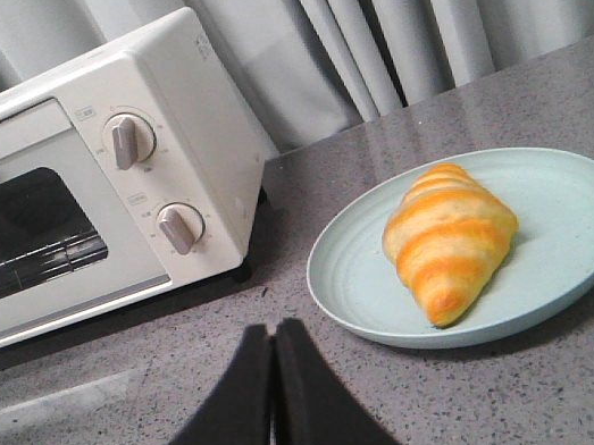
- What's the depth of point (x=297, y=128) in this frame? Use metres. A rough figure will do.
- 0.71 meters.
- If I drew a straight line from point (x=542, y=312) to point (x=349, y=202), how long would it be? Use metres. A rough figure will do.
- 0.25 meters.
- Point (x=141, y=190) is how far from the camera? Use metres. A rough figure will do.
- 0.41 meters.
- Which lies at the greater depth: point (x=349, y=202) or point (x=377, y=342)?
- Point (x=349, y=202).
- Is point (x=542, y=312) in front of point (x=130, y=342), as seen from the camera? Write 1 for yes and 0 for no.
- 1
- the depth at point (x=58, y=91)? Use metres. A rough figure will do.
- 0.38 meters.
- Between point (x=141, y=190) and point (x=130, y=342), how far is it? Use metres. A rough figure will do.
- 0.13 meters.
